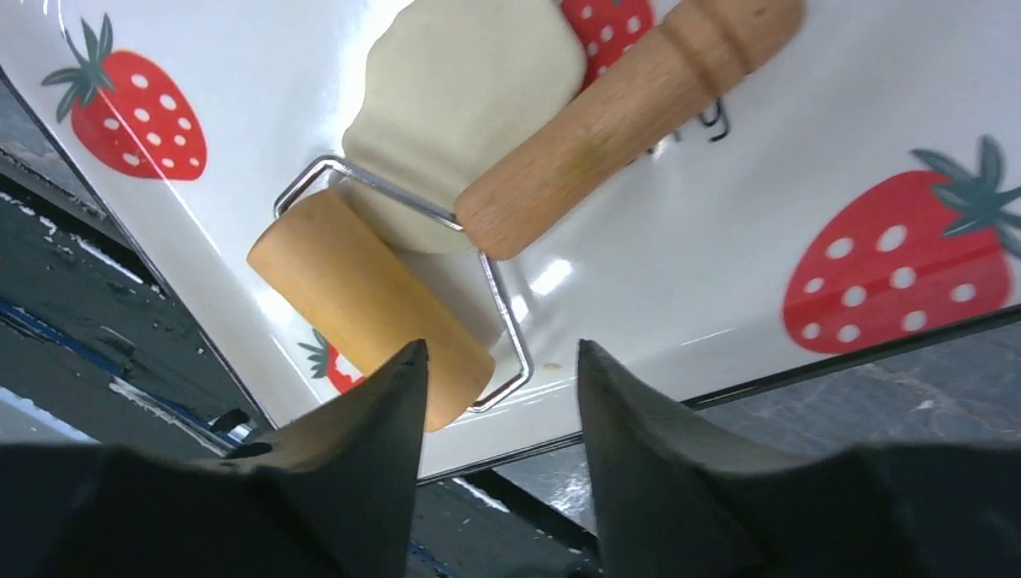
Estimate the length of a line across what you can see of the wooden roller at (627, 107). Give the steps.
True size ≈ 2.5 cm
Edge pixels: (603, 76), (655, 143)
Apparent size = √((655 - 603)² + (143 - 76)²) = 85 px
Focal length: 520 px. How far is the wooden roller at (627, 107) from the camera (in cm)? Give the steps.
Distance from the camera = focal length × true size / apparent size = 520 × 2.5 / 85 = 15.3 cm
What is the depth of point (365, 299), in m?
0.186
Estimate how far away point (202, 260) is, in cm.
22.5
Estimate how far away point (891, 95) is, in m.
0.167
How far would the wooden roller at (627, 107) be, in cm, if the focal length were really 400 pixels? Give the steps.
Distance from the camera = focal length × true size / apparent size = 400 × 2.5 / 85 = 11.8 cm
